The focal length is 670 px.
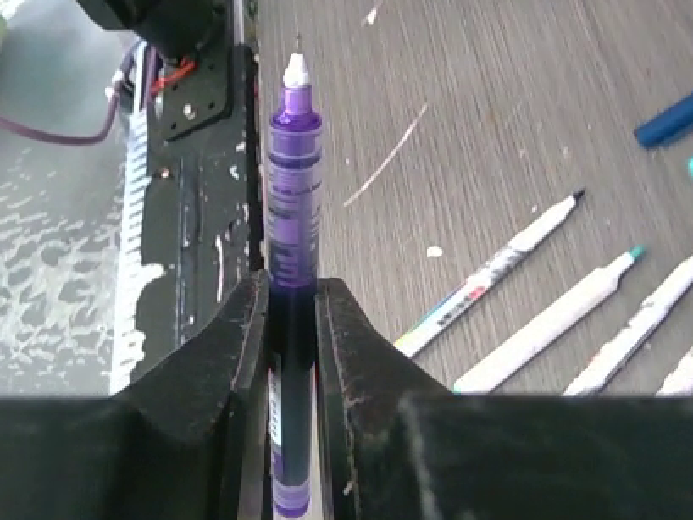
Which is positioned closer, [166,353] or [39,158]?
[166,353]

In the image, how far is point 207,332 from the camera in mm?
106

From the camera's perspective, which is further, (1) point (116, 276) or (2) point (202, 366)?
(1) point (116, 276)

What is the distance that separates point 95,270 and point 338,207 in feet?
0.74

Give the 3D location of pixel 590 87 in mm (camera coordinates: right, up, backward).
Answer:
(128, 91, -351)

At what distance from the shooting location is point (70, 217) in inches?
22.36

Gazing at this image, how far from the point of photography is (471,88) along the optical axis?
15.39 inches

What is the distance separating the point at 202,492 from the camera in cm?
5.2

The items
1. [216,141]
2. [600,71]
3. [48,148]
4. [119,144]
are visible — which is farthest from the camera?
[48,148]

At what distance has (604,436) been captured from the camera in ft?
0.12

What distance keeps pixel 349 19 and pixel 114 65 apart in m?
0.28

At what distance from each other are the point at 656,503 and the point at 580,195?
318 mm

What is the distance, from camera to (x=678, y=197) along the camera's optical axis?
1.018ft

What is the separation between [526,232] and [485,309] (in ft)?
0.14

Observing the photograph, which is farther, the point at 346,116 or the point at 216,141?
the point at 216,141

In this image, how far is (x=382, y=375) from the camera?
9.0cm

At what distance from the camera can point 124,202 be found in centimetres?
53.2

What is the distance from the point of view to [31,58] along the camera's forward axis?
0.73m

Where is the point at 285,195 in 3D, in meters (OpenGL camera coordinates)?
(-0.011, 0.011, -0.117)

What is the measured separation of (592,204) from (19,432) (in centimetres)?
32.9

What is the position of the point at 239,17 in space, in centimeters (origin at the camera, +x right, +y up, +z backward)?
(-8.8, 20.0, -53.2)

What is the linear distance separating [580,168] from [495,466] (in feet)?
1.08

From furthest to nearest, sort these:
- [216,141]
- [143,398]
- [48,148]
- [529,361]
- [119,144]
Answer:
[48,148]
[119,144]
[216,141]
[529,361]
[143,398]
